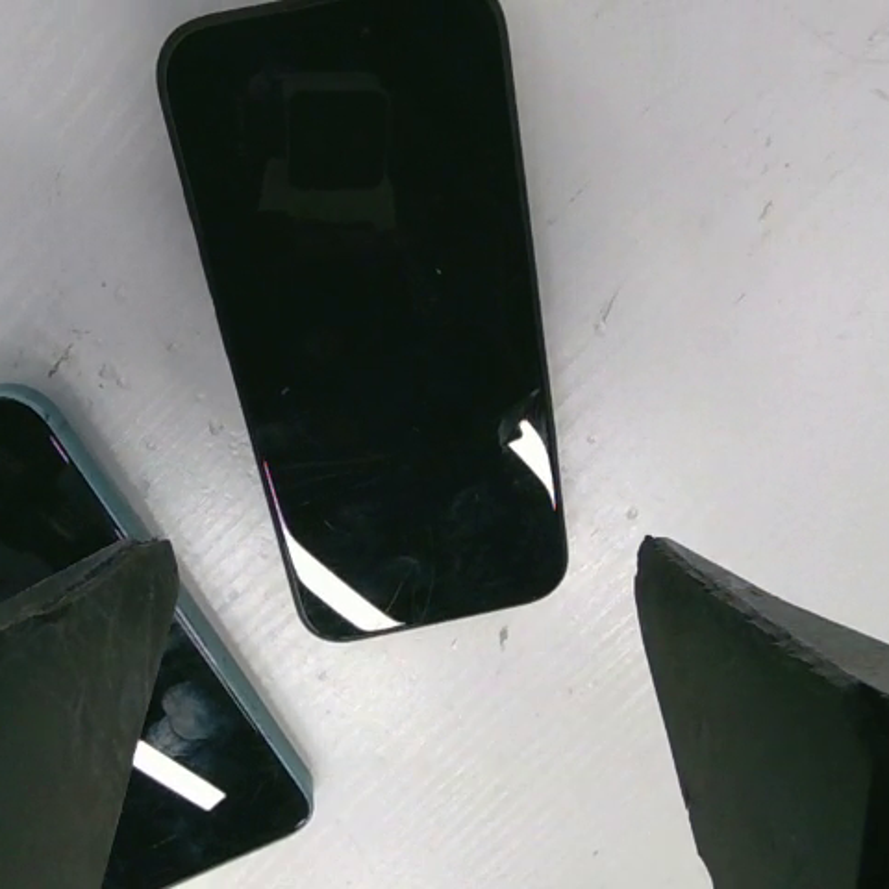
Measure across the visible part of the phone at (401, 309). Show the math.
Real size ≈ 7.2 cm
Edge pixels: (222, 333), (537, 292)
Size in the image = √((537 - 222)² + (333 - 292)²) = 318 px
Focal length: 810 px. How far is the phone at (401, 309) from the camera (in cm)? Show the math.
Distance from the camera = focal length × real size / size in the image = 810 × 7.2 / 318 = 18.3 cm
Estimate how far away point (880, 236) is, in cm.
19.9
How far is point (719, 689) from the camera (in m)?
0.108
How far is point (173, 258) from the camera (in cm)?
17.9
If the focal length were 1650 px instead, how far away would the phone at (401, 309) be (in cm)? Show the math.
Distance from the camera = focal length × real size / size in the image = 1650 × 7.2 / 318 = 37.4 cm
